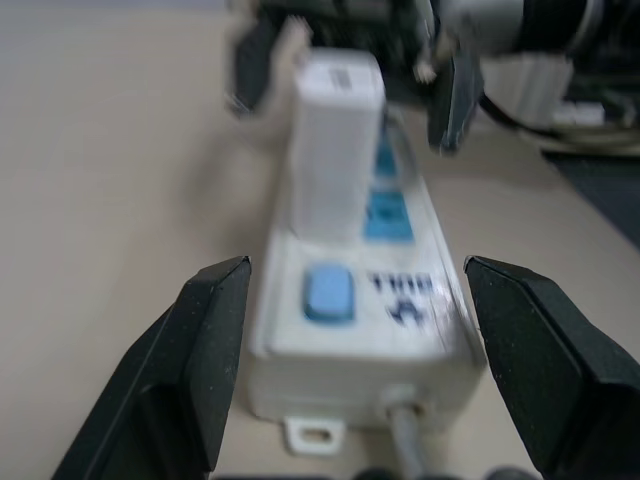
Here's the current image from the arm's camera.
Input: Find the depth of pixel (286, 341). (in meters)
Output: 0.099 m.
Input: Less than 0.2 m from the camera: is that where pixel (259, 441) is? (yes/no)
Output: Yes.
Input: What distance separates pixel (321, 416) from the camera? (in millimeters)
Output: 112 mm.
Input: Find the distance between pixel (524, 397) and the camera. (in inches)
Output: 2.9 in.
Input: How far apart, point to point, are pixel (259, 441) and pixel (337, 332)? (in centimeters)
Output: 3.9 cm.
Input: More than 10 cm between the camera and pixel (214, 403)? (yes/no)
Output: No.
